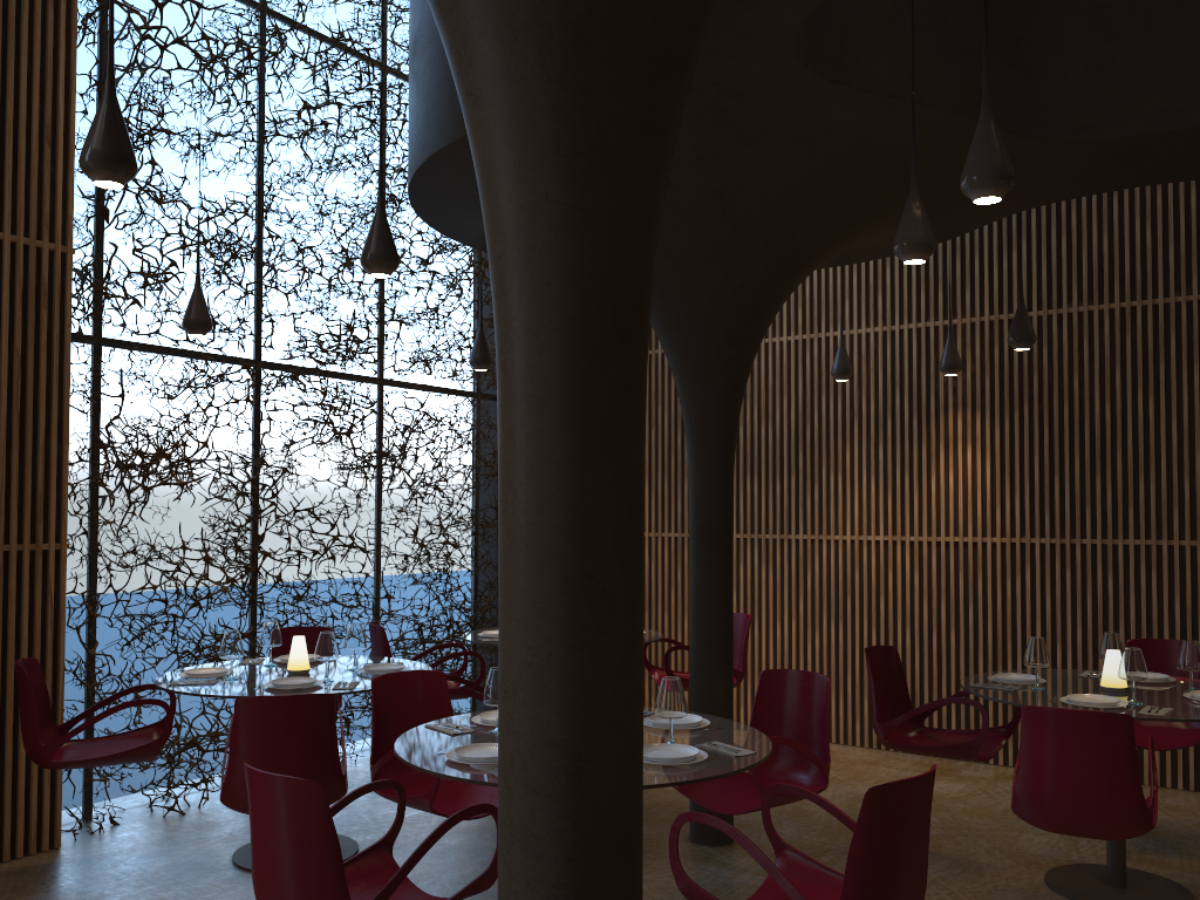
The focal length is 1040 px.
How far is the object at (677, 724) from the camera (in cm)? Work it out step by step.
Edges: (643, 723), (710, 721)
Actual size ≈ 31.8 cm
Size in the image = √((710 − 643)² + (723 − 721)²) = 67 px
Distance = focal length × actual size ÷ size in the image = 1040 × 31.8 ÷ 67 = 493.6 cm
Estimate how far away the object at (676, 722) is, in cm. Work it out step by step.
Edges: (643, 723), (707, 721)
Actual size ≈ 30.7 cm
Size in the image = √((707 − 643)² + (723 − 721)²) = 64 px
Distance = focal length × actual size ÷ size in the image = 1040 × 30.7 ÷ 64 = 498.9 cm
